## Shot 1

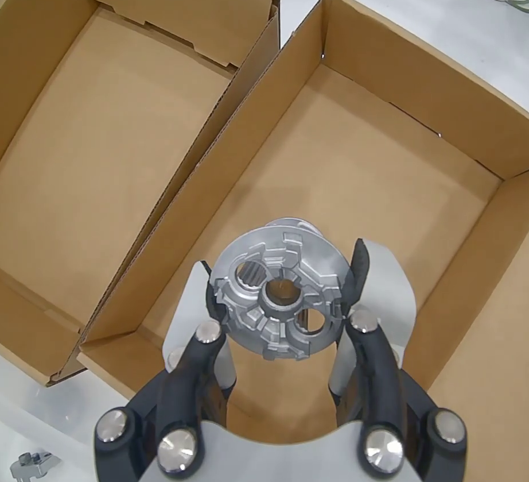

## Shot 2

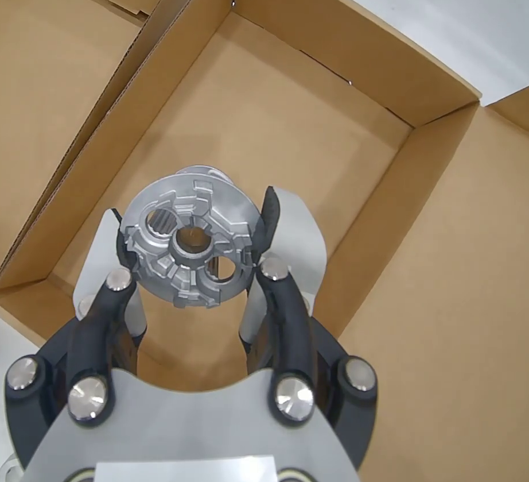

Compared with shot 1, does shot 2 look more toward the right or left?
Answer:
right
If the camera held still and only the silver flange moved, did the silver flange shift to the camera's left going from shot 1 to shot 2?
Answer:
yes
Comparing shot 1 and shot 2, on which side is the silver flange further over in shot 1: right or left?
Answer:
right
